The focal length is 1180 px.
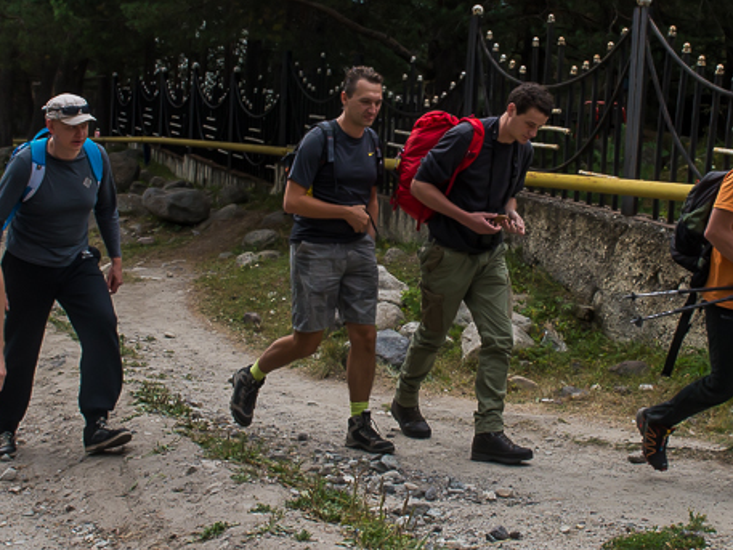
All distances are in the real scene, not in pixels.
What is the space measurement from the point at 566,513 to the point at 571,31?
1105cm

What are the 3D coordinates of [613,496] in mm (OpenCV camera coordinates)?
(1136, 1013, 5459)

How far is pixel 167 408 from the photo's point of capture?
22.9 feet

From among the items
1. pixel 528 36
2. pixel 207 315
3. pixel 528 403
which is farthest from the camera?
pixel 528 36

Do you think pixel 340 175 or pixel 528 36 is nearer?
pixel 340 175

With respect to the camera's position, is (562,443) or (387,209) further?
(387,209)

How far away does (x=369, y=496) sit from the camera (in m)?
5.39

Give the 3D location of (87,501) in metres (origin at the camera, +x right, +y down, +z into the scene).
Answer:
(-1.31, 1.05, 5.67)

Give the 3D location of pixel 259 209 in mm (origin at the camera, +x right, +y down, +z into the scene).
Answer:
(-1550, -958, 17090)

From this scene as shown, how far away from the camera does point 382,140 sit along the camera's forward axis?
13356 mm

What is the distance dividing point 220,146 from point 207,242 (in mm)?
2893

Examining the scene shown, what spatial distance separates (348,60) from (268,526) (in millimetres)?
13355

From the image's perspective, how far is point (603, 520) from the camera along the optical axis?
16.6ft

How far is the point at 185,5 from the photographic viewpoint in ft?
48.4

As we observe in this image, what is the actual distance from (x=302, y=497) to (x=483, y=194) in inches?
68.3

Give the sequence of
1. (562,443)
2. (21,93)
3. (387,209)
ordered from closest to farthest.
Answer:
(562,443), (387,209), (21,93)

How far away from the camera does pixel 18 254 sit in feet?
19.5

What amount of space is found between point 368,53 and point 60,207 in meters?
12.1

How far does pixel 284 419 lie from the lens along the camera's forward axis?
7.03m

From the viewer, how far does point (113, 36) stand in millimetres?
18777

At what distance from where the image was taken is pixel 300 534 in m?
4.63

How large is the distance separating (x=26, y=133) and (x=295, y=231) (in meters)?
38.6

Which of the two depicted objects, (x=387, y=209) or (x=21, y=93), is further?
(x=21, y=93)
